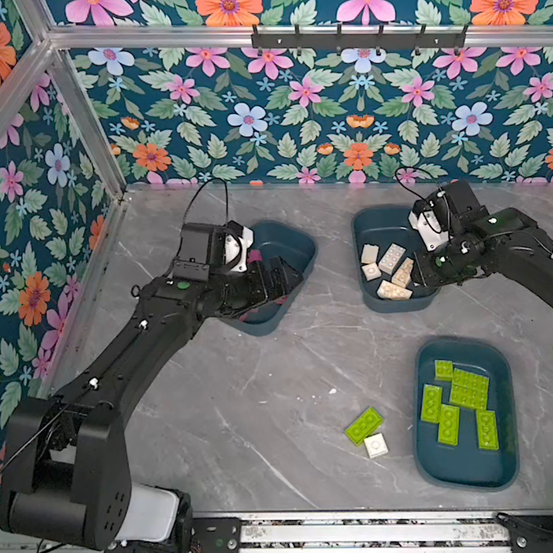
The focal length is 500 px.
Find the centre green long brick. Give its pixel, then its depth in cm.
(432, 402), 88.4 cm
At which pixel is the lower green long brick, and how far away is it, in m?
(370, 419), 0.870 m
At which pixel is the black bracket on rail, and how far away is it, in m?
(339, 42), 0.933 m
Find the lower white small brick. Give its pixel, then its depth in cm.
(375, 445), 83.7 cm
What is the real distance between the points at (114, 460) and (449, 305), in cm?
72.2
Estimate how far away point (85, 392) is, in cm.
46.3
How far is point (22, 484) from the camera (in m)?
0.43
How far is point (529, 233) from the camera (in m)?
0.63
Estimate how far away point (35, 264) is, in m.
0.95
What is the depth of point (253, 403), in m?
0.90
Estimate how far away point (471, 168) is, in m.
1.22
